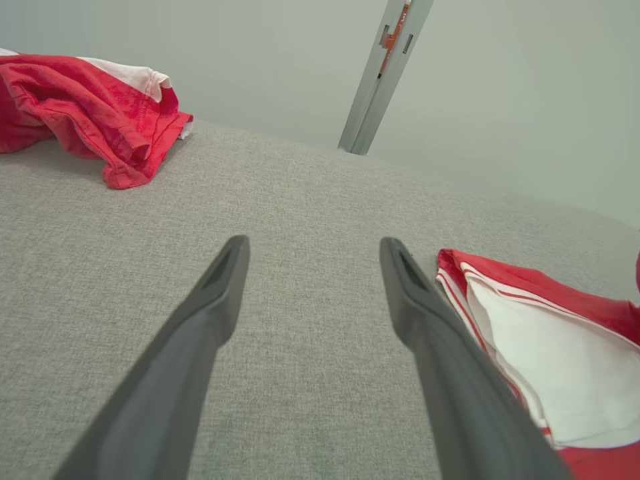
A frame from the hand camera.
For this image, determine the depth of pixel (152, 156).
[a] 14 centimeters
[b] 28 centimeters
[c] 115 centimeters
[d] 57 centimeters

[b]

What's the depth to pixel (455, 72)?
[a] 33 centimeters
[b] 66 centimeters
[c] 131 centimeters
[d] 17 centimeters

[b]

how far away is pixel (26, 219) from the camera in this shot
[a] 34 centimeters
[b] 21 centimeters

[b]

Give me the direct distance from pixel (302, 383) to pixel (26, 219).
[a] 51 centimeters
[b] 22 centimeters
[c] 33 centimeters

[b]

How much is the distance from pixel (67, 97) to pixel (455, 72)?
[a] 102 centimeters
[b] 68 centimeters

[b]

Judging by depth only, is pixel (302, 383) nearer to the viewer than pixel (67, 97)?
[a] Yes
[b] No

[a]

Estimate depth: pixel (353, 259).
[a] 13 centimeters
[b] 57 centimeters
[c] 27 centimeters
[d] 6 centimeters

[c]

